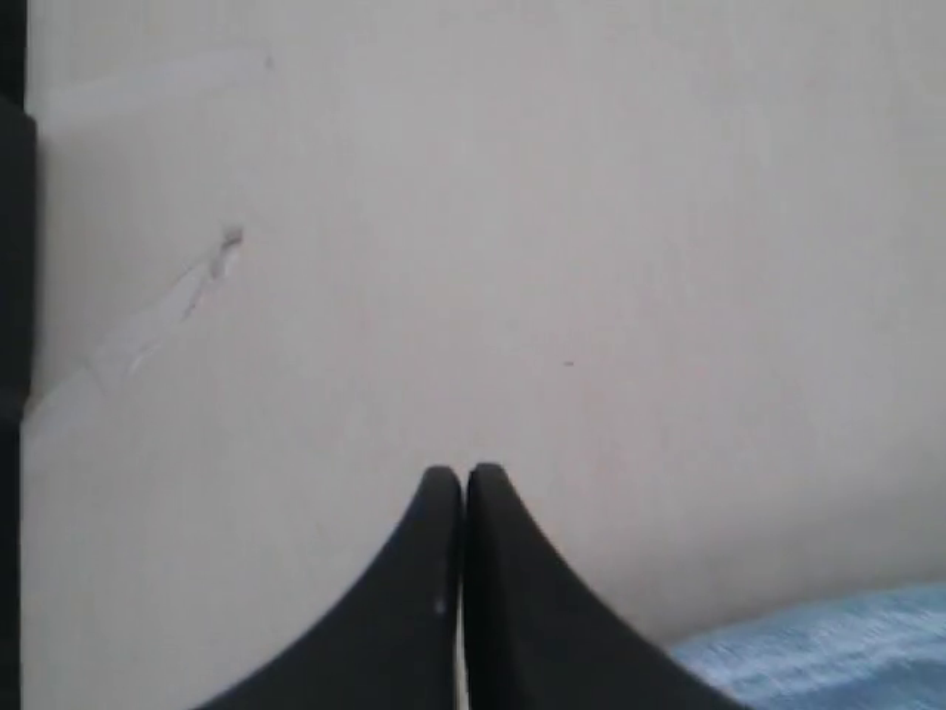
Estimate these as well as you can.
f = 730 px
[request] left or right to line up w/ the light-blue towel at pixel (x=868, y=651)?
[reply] Right.
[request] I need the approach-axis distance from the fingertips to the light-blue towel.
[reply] 2.4 inches.
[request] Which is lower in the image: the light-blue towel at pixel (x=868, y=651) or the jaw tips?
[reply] The light-blue towel at pixel (x=868, y=651).
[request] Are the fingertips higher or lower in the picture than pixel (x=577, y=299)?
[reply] Lower.
